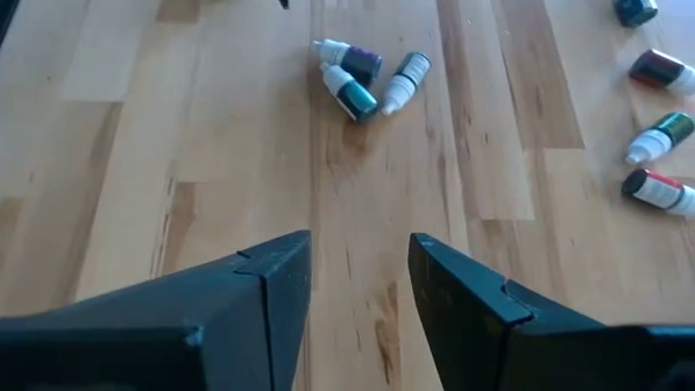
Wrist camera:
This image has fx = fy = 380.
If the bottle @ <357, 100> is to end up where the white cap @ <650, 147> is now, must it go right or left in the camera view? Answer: Right
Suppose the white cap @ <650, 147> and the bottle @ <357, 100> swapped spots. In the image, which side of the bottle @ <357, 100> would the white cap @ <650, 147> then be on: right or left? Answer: Left
